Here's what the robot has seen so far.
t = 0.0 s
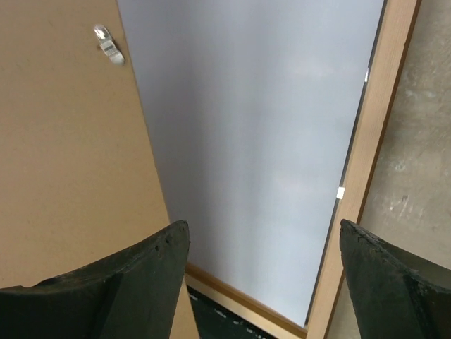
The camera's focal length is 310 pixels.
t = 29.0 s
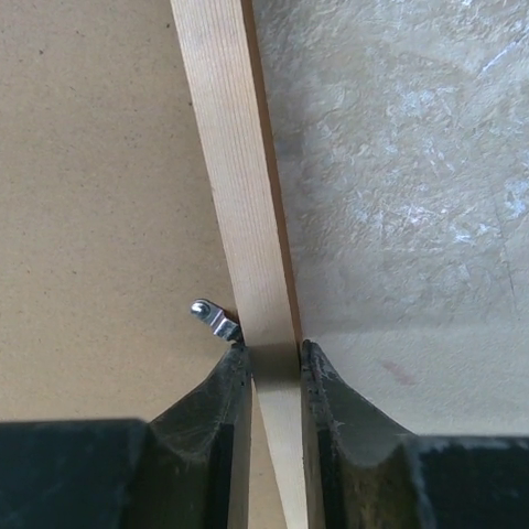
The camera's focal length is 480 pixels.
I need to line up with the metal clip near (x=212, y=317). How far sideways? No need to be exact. Left: 2 cm.
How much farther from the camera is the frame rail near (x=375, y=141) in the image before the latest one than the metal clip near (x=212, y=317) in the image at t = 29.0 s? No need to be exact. 6 cm.
